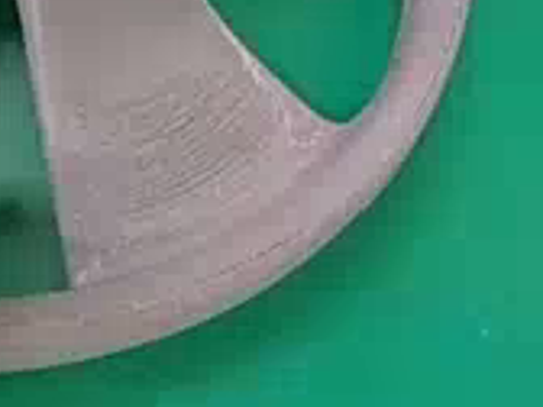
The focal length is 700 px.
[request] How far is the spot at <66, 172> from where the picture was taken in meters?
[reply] 0.197 m
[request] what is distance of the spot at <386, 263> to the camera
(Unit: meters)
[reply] 0.237 m
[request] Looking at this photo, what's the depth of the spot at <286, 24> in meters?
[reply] 0.242 m
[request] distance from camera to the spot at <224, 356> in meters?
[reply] 0.210 m
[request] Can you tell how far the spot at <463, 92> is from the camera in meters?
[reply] 0.266 m
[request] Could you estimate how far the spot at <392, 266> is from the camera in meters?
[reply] 0.237 m
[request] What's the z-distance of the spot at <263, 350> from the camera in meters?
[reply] 0.215 m
